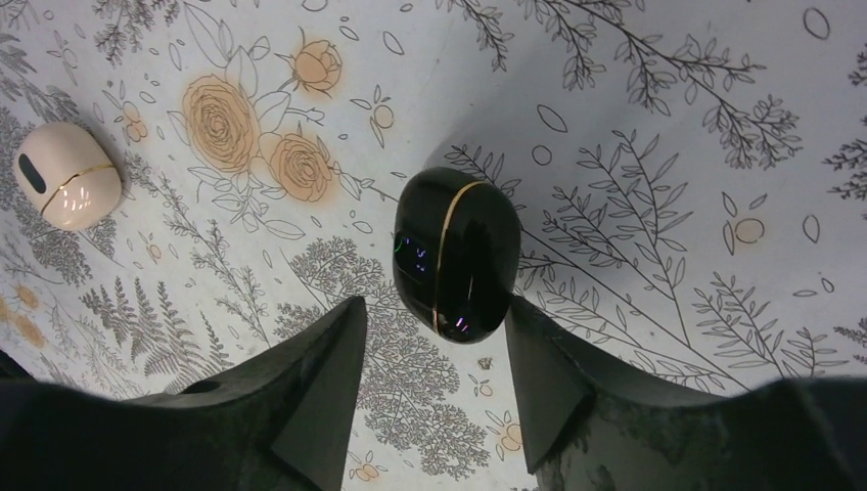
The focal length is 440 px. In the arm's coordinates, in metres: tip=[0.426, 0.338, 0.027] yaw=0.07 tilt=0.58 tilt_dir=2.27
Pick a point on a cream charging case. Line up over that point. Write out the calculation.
Cream charging case: pixel (67, 178)
Where the gripper would land: (435, 304)
Gap right in the picture ≈ -0.176 m
Gap up in the picture ≈ 0.029 m
Picture right, in the arm's axes = (cos(yaw), sin(yaw)) = (cos(0.07), sin(0.07)) = (0.998, 0.070)
Picture up, in the arm's axes = (-sin(yaw), cos(yaw)) = (-0.070, 0.998)
Move = gap right × picture right + gap up × picture up = -0.176 × (0.998, 0.070) + 0.029 × (-0.070, 0.998) = (-0.178, 0.017) m
New position = tip + move = (0.426, 0.338) + (-0.178, 0.017) = (0.248, 0.355) m
Distance to move = √((-0.178)² + 0.017²) = 0.179 m
Lined up already (within 0.02 m)? 0.179 ≥ 0.02, so no
